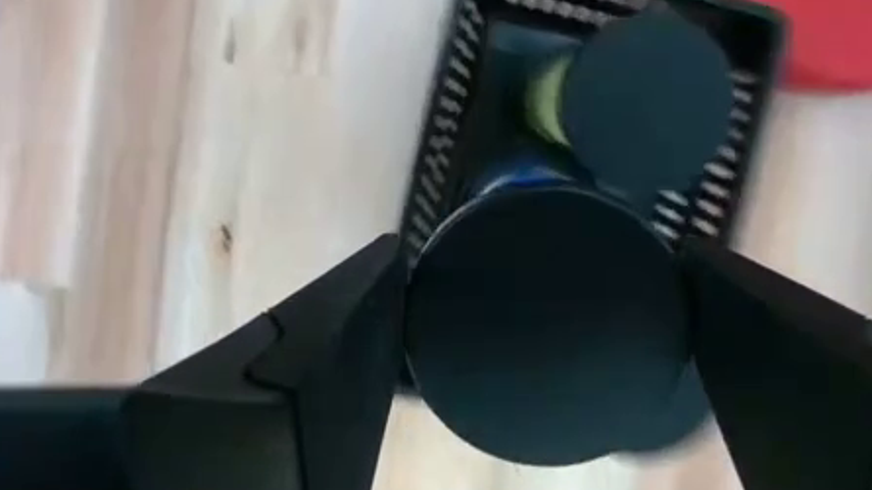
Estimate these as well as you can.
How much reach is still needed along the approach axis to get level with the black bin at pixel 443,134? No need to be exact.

It's 12 cm.

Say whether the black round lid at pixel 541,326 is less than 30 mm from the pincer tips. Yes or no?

yes

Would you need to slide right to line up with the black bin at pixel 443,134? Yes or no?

no

